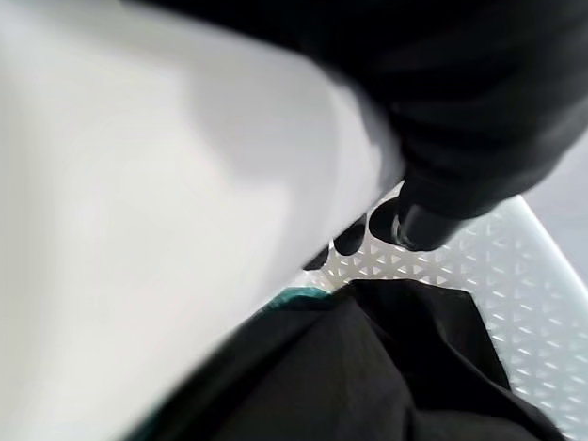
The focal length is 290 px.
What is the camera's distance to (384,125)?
0.232ft

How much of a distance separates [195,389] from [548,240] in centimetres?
17.3

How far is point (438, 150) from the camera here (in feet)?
0.201

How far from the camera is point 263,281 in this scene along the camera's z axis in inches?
2.72

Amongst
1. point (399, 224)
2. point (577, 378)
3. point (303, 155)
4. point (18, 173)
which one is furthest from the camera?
point (577, 378)

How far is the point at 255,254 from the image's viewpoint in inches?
2.51

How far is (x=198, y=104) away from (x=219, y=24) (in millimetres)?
17

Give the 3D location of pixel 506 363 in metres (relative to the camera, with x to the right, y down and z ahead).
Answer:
(0.119, 0.080, 0.156)

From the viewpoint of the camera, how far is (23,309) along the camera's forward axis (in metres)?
0.042

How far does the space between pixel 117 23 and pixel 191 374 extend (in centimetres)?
6.6

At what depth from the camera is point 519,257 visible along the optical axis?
151 mm

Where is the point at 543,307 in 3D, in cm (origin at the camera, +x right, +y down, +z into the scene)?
(13.0, 4.5, 14.6)

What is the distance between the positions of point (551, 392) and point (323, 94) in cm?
19.5

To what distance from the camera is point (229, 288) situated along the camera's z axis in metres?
0.062

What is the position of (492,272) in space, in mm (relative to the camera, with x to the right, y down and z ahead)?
(111, 29, 159)

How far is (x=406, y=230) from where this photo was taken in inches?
3.67

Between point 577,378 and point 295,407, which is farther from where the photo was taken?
point 577,378

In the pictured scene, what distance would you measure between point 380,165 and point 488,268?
0.419 ft

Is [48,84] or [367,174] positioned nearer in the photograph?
[48,84]

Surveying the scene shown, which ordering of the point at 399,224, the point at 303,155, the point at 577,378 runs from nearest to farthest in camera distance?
the point at 303,155, the point at 399,224, the point at 577,378

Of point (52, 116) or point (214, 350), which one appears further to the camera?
point (214, 350)

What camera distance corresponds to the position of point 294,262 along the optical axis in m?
0.074
